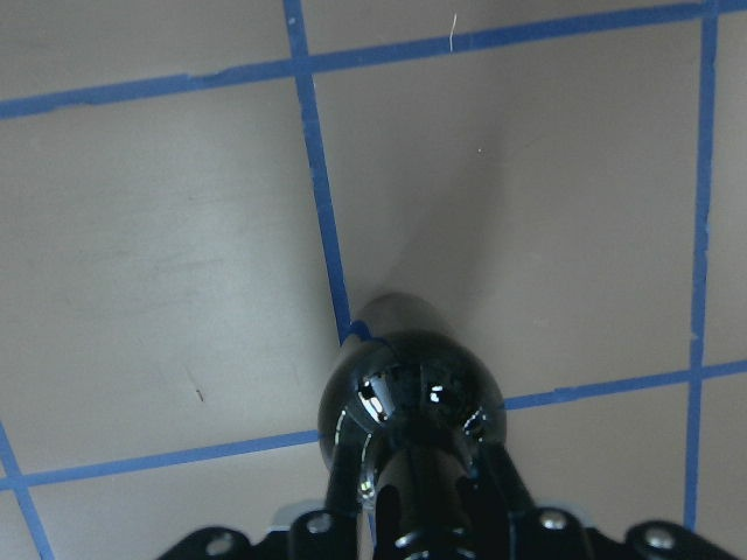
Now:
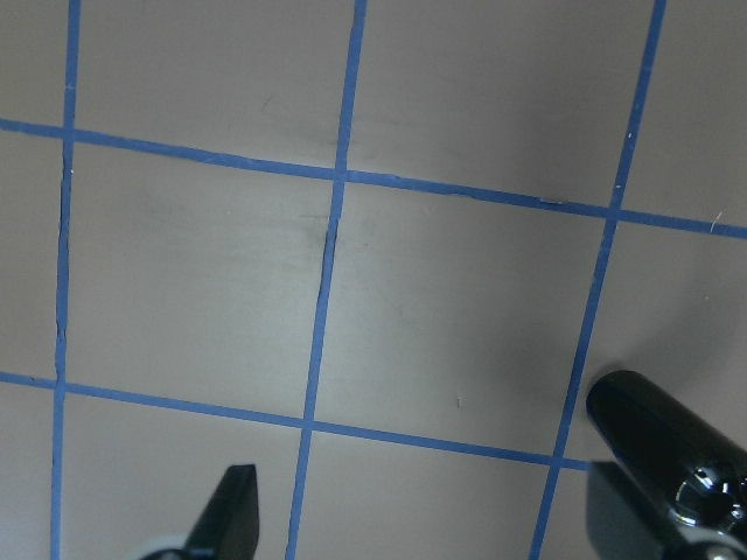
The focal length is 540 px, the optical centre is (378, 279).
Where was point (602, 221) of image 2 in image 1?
[291, 81]
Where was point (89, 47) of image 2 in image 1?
out of view
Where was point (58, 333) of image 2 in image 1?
out of view
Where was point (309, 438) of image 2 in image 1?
[28, 497]
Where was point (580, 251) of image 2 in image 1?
[277, 136]
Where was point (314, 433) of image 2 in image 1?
[30, 490]
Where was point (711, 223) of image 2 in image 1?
[447, 36]
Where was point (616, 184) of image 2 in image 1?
[289, 19]
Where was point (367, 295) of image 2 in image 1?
[8, 291]
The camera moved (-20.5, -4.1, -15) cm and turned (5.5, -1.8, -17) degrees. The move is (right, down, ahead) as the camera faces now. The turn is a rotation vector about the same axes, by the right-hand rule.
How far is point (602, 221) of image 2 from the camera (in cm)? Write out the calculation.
Same point in image 1: (291, 81)
Lens distortion: small
Without the rotation = (291, 81) rotated by (-5.5, 1.8, 17) degrees = (363, 124)
Disparity in x = 363 - 602 = -239 px
Pixels from centre = 363 - 378 = -15 px
Depth = (focal length * move right - pixels from centre * move ahead) / disparity = (540 * (-20.5) - (-15) * (-15)) / (-239) = (-11070 - 225) / (-239) = -11295 / (-239) = 47.3 cm
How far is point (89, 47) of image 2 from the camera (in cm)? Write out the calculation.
Same point in image 1: out of view, so can't triangulate
Estimated depth: about 45.9 cm
